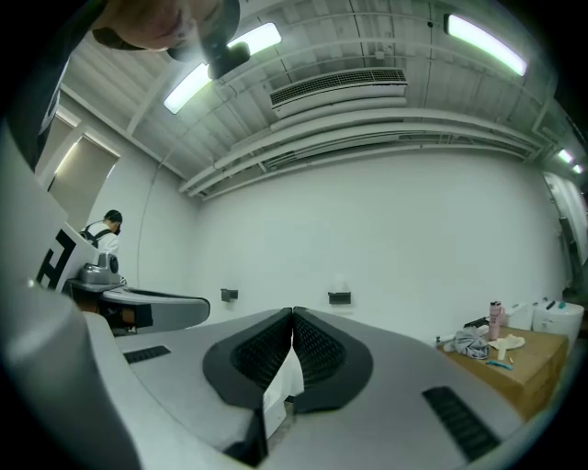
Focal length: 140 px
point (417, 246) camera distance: 3.0 feet
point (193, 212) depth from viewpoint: 7.1 feet
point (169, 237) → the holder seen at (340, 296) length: 7.9 feet
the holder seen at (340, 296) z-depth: 3.2 feet
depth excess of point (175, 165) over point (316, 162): 1.0 feet
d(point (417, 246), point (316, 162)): 4.4 feet
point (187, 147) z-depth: 5.1 feet
